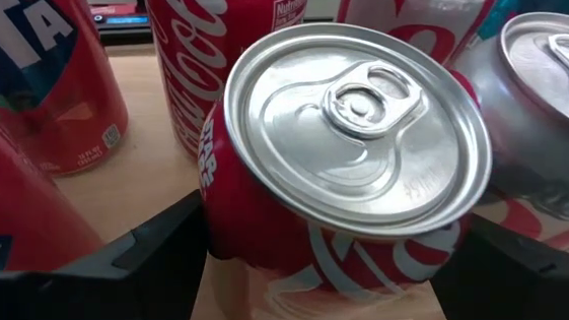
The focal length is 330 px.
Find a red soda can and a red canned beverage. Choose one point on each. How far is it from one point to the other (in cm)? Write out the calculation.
Red soda can: at (221, 3), depth: about 10.7 cm
Red canned beverage: at (345, 158), depth: about 6.2 cm
Offset across the image: about 5.8 cm
Depth offset = 10.7 - 6.2 = 4.5 cm
Total distance = sqrt(offset across the image^2 + depth offset^2) = sqrt(5.8^2 + 4.5^2) = 7.3 cm
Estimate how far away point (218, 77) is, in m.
0.130
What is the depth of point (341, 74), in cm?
7.4
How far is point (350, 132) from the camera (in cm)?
6.5
